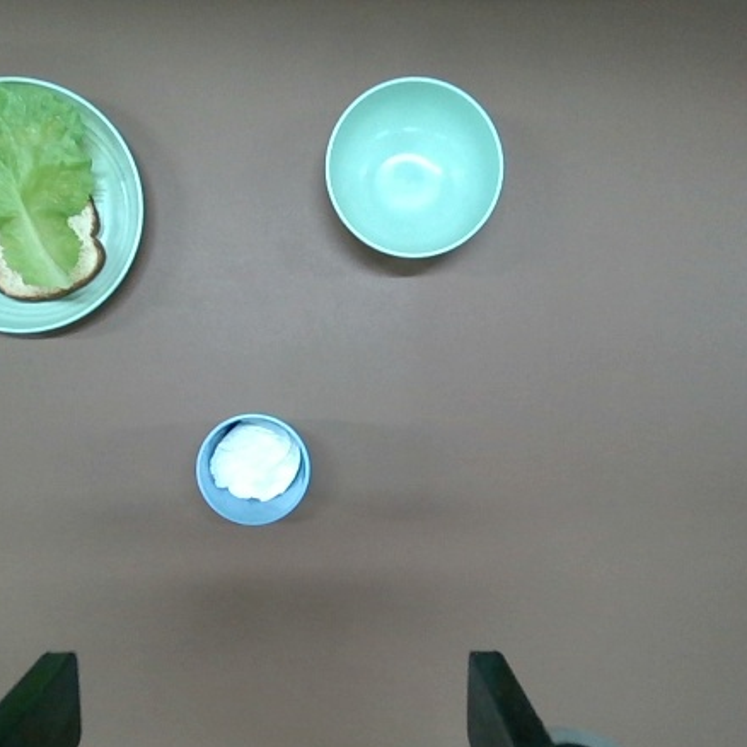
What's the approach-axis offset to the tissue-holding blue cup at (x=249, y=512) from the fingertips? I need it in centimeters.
approx. 37.3 cm
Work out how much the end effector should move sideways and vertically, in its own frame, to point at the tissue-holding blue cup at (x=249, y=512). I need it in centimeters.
4.6 cm left and 4.9 cm down
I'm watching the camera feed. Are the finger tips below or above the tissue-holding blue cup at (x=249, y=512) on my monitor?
below
